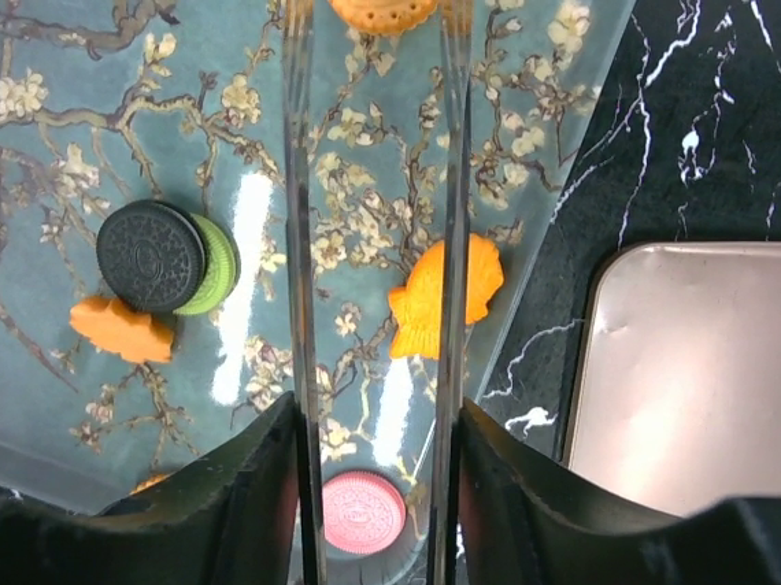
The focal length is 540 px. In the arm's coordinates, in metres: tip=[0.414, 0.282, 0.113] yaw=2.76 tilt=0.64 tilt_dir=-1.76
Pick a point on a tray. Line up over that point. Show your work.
Tray: pixel (84, 108)
Spot straight below the gripper: (406, 333)
Error right in the picture ≈ -0.138 m
Error up in the picture ≈ 0.094 m
Picture right, in the arm's axes = (cos(yaw), sin(yaw)) = (cos(2.76), sin(2.76)) = (-0.928, 0.372)
Picture up, in the arm's axes = (-sin(yaw), cos(yaw)) = (-0.372, -0.928)
Move = error right · picture right + error up · picture up = -0.138 · (-0.928, 0.372) + 0.094 · (-0.372, -0.928) = (0.093, -0.139) m
Target = tip + move = (0.414, 0.282) + (0.093, -0.139) = (0.507, 0.143) m
Length of the move = √(0.093² + (-0.139)²) = 0.167 m
Lined up before the move (within 0.02 m)? 0.167 ≥ 0.02, so no
